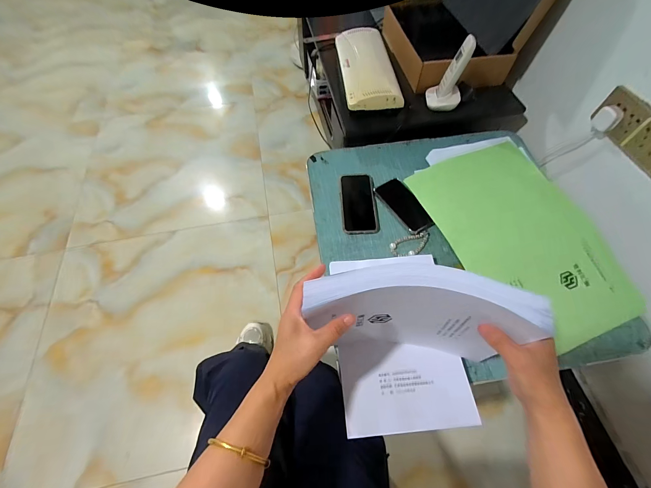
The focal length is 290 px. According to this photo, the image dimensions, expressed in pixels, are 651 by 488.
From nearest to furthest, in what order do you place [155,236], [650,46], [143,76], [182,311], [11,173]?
1. [650,46]
2. [182,311]
3. [155,236]
4. [11,173]
5. [143,76]

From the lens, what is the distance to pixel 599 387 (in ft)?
2.52

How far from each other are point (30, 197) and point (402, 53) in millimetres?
1667

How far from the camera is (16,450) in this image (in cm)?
83.5

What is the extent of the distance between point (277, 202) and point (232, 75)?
3.951 feet

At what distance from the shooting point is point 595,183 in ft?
2.33

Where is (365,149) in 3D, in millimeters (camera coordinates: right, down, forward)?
(107, -256, 790)

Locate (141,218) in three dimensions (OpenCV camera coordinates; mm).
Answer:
(-782, -107, 1239)

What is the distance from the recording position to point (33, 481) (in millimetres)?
793

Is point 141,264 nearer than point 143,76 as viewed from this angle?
Yes

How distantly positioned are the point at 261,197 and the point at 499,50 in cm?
95.9

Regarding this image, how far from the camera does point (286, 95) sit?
1638mm

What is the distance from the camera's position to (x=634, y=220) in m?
0.65

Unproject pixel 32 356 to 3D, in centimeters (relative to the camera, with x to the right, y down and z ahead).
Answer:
(-97.8, 37.7, 97.2)

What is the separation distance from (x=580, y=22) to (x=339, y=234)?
0.74 meters

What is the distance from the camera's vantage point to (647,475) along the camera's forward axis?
68.5cm

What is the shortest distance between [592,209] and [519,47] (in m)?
0.45

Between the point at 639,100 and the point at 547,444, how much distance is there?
69.3 centimetres

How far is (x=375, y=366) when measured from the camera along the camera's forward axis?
49.5cm

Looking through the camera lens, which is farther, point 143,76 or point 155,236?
point 143,76

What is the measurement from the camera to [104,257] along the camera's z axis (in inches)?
42.96

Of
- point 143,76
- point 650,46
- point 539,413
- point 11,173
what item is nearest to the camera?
point 539,413

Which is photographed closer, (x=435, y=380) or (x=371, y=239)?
(x=435, y=380)
